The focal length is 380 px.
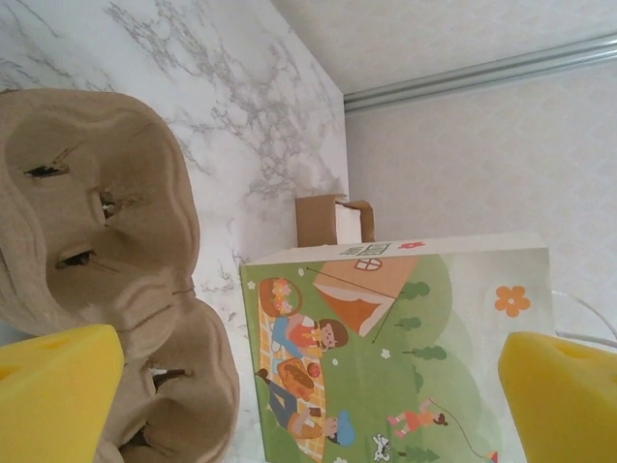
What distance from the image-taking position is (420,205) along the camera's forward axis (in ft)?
2.563

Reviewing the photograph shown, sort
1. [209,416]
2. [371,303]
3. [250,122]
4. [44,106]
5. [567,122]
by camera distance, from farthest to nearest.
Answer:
[567,122]
[250,122]
[371,303]
[209,416]
[44,106]

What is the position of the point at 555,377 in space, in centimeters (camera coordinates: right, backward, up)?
(4.9, -7.5, -2.9)

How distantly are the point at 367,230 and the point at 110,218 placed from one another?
20.56 inches

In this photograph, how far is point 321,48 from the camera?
2.104 ft

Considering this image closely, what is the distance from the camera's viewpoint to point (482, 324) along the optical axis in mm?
271

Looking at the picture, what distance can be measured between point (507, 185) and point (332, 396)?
1.915ft

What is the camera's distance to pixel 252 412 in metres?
0.378

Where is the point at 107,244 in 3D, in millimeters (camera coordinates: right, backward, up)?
(-111, -208, -7)

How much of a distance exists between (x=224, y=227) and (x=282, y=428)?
0.207 meters

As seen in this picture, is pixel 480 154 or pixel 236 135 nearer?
pixel 236 135

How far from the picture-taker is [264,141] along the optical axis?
1.466ft

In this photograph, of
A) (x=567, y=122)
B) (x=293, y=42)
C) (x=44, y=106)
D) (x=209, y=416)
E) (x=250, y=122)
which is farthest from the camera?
(x=567, y=122)

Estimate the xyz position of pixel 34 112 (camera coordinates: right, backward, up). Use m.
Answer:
(-0.103, -0.140, 0.045)

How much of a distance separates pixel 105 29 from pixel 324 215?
1.029 ft

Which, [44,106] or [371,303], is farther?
[371,303]

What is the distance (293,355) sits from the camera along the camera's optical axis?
0.345 m

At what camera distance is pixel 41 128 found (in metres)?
0.149

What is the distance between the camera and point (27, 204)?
138 millimetres

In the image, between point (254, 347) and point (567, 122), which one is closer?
point (254, 347)

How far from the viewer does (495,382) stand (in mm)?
267

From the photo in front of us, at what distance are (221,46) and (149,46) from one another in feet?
0.351

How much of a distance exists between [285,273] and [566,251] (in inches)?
23.08
